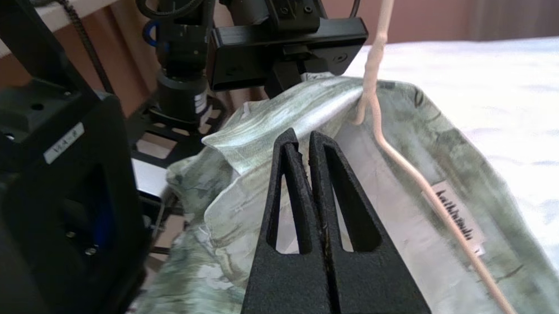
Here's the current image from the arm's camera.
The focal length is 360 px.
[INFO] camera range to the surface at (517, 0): 1225 millimeters
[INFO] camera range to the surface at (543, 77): 589 millimeters
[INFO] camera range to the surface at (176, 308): 364 millimeters
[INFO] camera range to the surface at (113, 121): 330 millimeters
